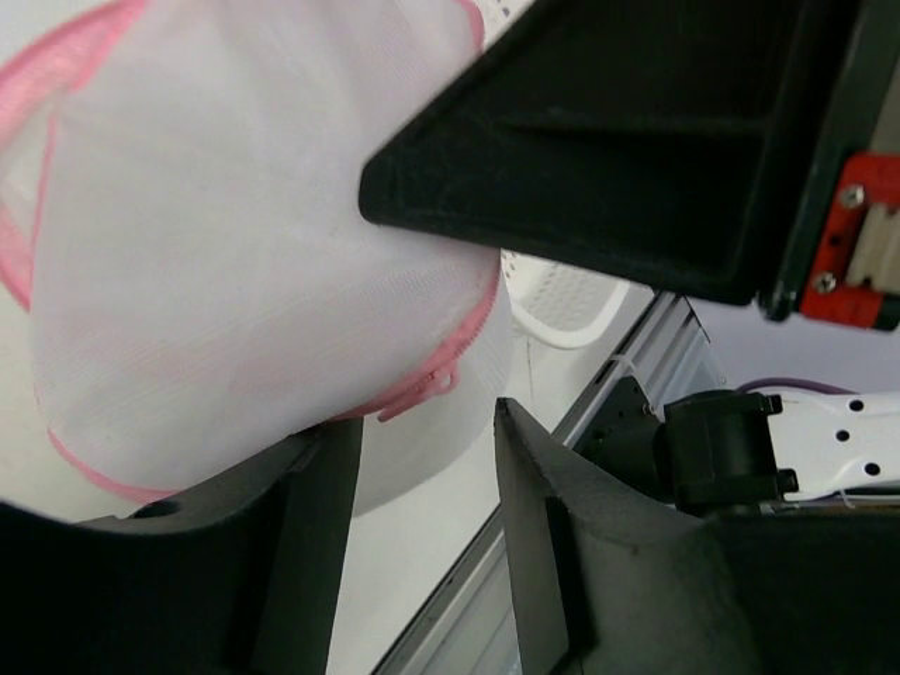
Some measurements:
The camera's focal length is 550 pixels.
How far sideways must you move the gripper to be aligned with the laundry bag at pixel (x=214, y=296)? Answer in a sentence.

I'd say 0.046 m to the left.

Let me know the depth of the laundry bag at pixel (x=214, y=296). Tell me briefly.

Looks like 0.122 m.

